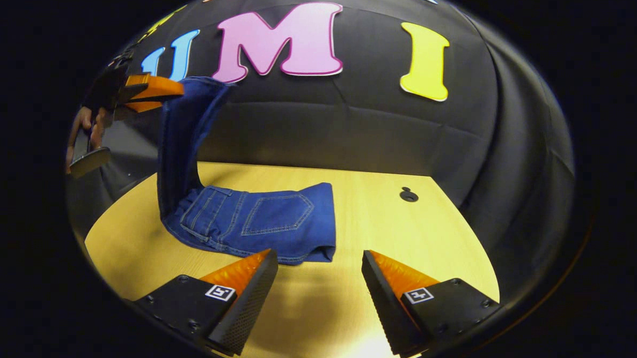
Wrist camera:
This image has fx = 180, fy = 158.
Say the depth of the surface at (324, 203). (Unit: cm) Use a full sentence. Seen from the camera, the surface at (324, 203) lies at a depth of 32 centimetres.
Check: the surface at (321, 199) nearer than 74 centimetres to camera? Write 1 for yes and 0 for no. 1
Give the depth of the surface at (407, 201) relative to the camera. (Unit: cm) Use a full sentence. Looking through the camera, the surface at (407, 201) is about 41 centimetres away.
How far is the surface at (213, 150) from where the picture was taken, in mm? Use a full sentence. Along the camera's viewing axis, the surface at (213, 150) is 568 millimetres out.
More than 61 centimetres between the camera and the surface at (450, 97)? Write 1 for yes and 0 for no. 0
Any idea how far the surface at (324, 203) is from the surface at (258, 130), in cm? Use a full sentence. The estimated distance from the surface at (258, 130) to the surface at (324, 203) is 35 centimetres.
